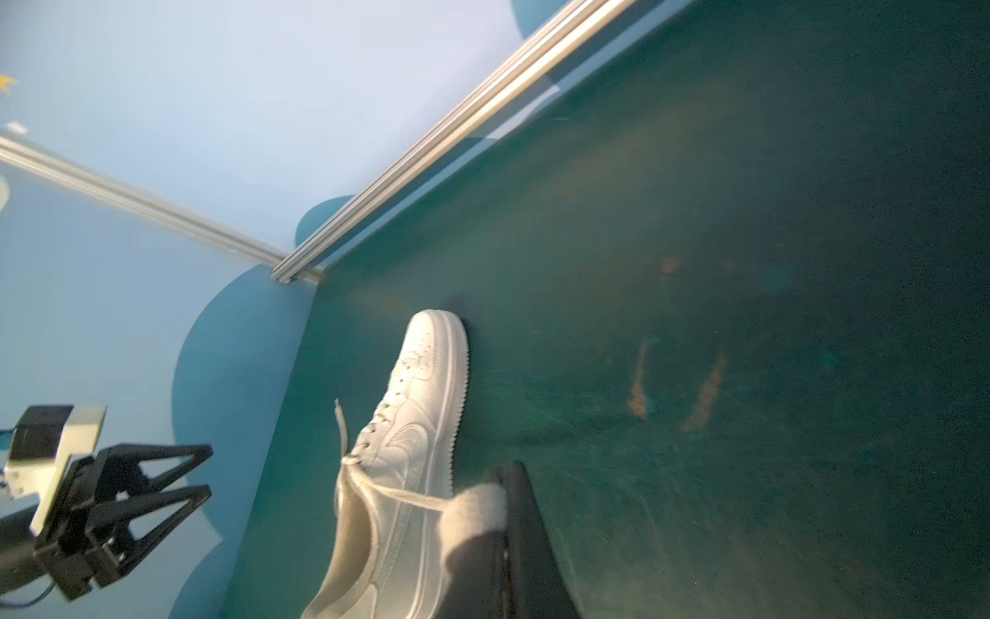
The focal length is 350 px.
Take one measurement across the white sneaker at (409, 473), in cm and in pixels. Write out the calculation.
True size ≈ 10.8 cm
Edges: (343, 457), (451, 484)
Size in pixels = √((451 - 343)² + (484 - 457)²) = 111 px
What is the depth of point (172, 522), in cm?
32.9
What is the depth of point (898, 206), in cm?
20.2
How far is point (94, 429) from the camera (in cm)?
30.1
